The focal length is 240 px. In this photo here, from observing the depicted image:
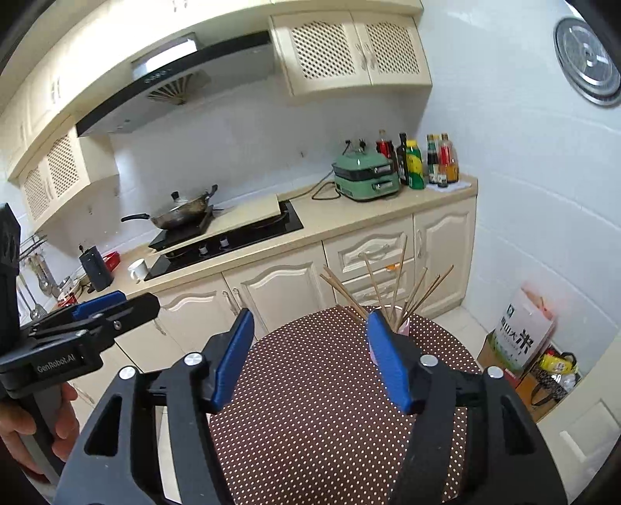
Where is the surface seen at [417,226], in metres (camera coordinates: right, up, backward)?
(0.455, 0.114, -0.939)

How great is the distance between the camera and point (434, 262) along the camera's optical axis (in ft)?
3.456

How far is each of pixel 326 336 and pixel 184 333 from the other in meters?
0.761

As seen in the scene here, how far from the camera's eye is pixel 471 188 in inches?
35.86

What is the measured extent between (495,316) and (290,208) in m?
1.251

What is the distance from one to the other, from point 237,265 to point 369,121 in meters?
1.084

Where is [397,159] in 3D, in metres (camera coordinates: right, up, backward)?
(0.444, 0.476, -1.085)

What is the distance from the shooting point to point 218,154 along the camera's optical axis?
3.830 ft

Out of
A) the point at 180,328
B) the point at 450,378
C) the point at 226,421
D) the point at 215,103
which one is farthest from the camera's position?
the point at 215,103

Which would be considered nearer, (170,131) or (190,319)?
(190,319)

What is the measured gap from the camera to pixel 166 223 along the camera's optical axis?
36.78 inches

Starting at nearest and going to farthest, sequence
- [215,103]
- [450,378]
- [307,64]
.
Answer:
[450,378] → [307,64] → [215,103]

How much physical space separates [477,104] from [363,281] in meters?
0.958

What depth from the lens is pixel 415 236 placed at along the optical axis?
3.151 feet

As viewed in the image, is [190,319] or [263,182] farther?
[263,182]

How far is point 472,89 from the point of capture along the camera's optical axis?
2.186 ft

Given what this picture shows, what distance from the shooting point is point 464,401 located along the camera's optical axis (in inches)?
2.48

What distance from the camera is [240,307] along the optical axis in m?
0.938

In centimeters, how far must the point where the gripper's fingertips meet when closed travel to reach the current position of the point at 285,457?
35.9

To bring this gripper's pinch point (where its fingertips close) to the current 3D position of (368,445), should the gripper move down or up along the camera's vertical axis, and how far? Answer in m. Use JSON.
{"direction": "down", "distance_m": 0.281}

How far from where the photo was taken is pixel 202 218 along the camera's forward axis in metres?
0.971

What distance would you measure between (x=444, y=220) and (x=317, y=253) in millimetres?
600

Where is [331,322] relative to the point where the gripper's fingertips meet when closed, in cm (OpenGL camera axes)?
(5.3, -13.6, -45.2)

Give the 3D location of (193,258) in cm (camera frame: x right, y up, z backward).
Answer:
(-49.1, -2.3, -92.7)

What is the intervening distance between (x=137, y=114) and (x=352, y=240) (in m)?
1.192

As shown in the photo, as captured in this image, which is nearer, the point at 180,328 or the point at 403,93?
the point at 180,328

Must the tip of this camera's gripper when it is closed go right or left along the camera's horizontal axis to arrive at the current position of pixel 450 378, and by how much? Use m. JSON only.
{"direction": "right", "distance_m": 0.050}
